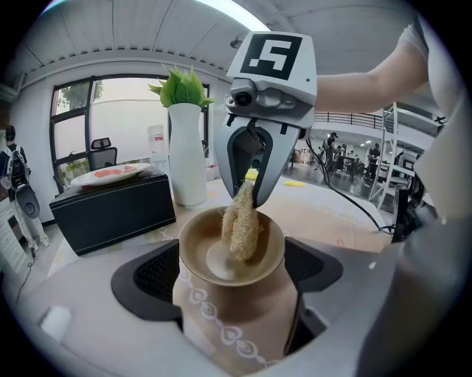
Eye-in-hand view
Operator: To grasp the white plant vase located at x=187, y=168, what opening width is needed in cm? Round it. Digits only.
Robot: 8
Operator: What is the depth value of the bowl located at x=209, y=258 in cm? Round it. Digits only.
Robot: 13
